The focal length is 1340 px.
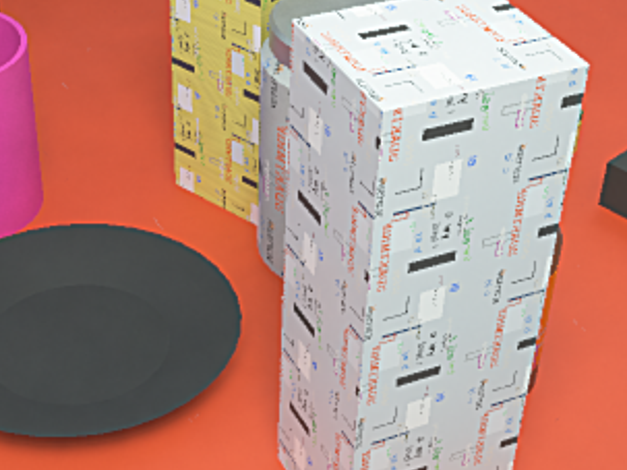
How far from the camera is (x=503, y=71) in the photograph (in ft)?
1.410

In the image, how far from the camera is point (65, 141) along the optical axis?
777mm

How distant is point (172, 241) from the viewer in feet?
2.207

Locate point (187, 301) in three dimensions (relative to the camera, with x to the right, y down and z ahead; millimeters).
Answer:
(-61, 32, 645)

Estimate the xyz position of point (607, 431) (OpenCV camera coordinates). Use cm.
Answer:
(13.2, 8.8, 59.8)

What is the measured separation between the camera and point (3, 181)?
680 millimetres

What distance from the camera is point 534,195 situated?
0.460 meters

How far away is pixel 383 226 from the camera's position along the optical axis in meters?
0.435

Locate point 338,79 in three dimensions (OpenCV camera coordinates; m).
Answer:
(0.008, -0.049, 0.432)

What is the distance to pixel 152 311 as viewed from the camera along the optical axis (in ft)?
2.125

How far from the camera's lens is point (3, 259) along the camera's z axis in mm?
660

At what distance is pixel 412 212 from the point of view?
1.436ft
